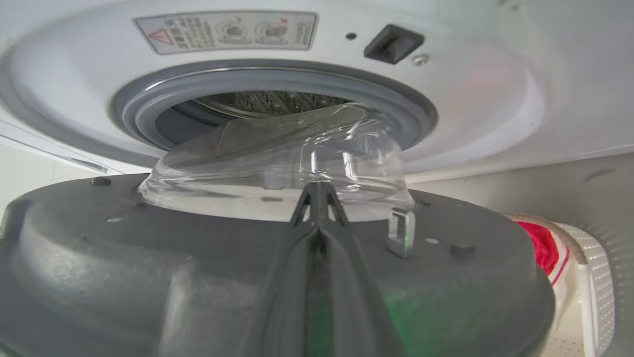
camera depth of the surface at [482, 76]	6 in
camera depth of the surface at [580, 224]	15 in
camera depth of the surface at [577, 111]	7 in
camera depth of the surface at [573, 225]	16 in
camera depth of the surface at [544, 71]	5 in
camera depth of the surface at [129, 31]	5 in
